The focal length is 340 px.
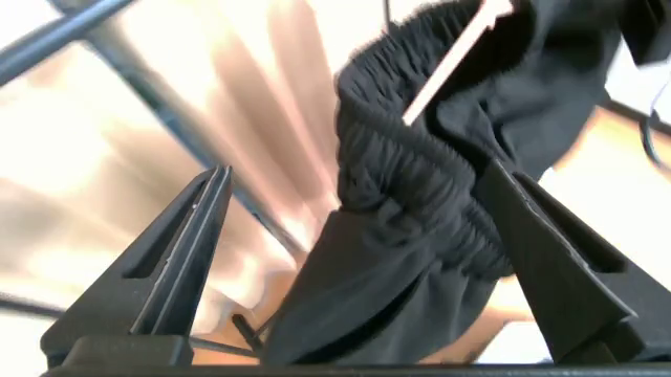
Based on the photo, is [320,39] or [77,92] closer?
[77,92]

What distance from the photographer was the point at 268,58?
2.437 feet

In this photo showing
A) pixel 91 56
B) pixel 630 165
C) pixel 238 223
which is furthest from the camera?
pixel 630 165

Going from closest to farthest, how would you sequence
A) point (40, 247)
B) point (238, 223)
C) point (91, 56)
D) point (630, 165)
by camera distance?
point (91, 56) → point (40, 247) → point (238, 223) → point (630, 165)

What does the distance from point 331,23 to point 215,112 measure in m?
0.335

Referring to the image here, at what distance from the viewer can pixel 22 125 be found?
52.3cm

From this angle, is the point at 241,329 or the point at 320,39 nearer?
the point at 320,39

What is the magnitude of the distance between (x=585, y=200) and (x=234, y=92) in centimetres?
128.6

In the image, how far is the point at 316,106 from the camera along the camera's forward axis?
933 mm

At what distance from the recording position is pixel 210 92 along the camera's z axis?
0.697 m

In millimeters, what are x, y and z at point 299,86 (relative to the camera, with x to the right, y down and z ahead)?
(-84, -253, 846)

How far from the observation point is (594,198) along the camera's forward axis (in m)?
1.251

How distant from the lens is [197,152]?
771 millimetres

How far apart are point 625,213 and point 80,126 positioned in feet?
5.285

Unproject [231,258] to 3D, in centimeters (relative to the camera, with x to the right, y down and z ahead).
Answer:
(-32.9, 22.5, 109.5)

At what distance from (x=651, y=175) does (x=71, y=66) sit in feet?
5.706

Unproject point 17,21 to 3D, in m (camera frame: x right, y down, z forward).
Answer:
(-0.401, -0.212, 0.430)

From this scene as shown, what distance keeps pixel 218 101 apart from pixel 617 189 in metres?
1.409

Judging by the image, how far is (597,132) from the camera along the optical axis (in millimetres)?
1379

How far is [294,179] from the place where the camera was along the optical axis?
3.537 ft

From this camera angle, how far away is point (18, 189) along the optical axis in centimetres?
57.2

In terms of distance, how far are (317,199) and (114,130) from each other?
28.32 inches

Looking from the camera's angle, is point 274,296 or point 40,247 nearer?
point 40,247
